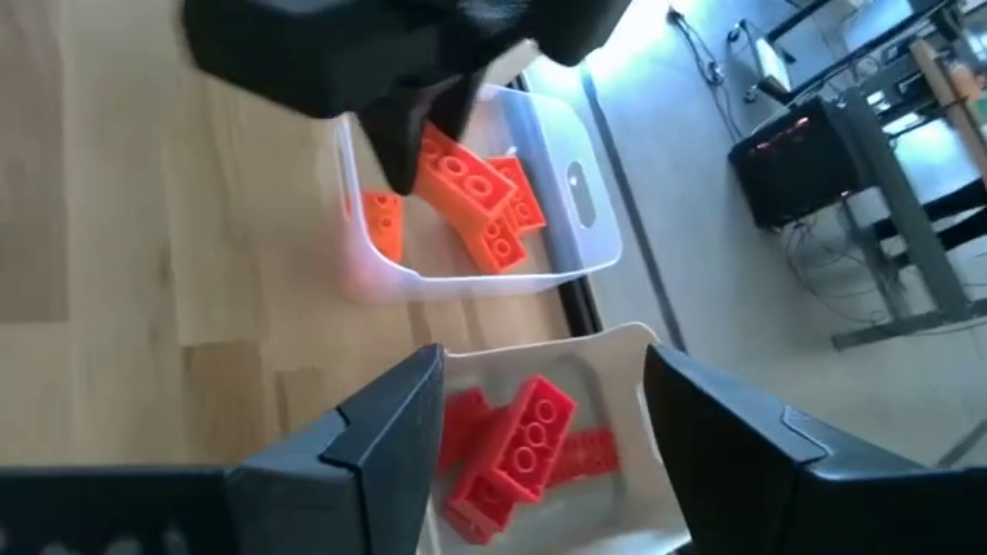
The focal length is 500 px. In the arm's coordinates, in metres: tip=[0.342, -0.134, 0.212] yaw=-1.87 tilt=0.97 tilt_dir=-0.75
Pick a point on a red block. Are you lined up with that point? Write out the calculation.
Red block: at (588, 457)
Spot straight below the gripper: (306, 466)
Offset right in the picture ≈ 0.186 m
Offset up in the picture ≈ 0.017 m
Picture right, in the arm's axes = (cos(yaw), sin(yaw)) = (cos(-1.87), sin(-1.87)) = (-0.295, -0.956)
Picture up, in the arm's axes = (-sin(yaw), cos(yaw)) = (0.956, -0.295)
Move = offset right · picture right + offset up · picture up = 0.186 · (-0.295, -0.956) + 0.017 · (0.956, -0.295) = (-0.039, -0.183) m
Target = tip + move = (0.342, -0.134) + (-0.039, -0.183) = (0.303, -0.317) m
Length of the move = √((-0.039)² + (-0.183)²) = 0.187 m
Lined up (within 0.02 m)? 0.187 ≥ 0.02, so no
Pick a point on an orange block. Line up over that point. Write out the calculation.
Orange block: at (526, 216)
Spot straight below the gripper: (306, 466)
Offset right in the picture ≈ 0.130 m
Offset up in the picture ≈ 0.197 m
Picture right, in the arm's axes = (cos(yaw), sin(yaw)) = (cos(-1.87), sin(-1.87)) = (-0.295, -0.956)
Picture up, in the arm's axes = (-sin(yaw), cos(yaw)) = (0.956, -0.295)
Move = offset right · picture right + offset up · picture up = 0.130 · (-0.295, -0.956) + 0.197 · (0.956, -0.295) = (0.150, -0.182) m
Target = tip + move = (0.342, -0.134) + (0.150, -0.182) = (0.492, -0.316) m
Length of the move = √(0.150² + (-0.182)²) = 0.236 m
Lined up already (within 0.02 m)? 0.236 ≥ 0.02, so no
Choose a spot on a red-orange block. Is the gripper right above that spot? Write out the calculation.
Red-orange block: at (495, 247)
Spot straight below the gripper: (306, 466)
Offset right in the picture ≈ 0.103 m
Offset up in the picture ≈ 0.161 m
Picture right, in the arm's axes = (cos(yaw), sin(yaw)) = (cos(-1.87), sin(-1.87)) = (-0.295, -0.956)
Picture up, in the arm's axes = (-sin(yaw), cos(yaw)) = (0.956, -0.295)
Move = offset right · picture right + offset up · picture up = 0.103 · (-0.295, -0.956) + 0.161 · (0.956, -0.295) = (0.124, -0.146) m
Target = tip + move = (0.342, -0.134) + (0.124, -0.146) = (0.466, -0.280) m
Length of the move = √(0.124² + (-0.146)²) = 0.192 m
Lined up (within 0.02 m)? 0.192 ≥ 0.02, so no
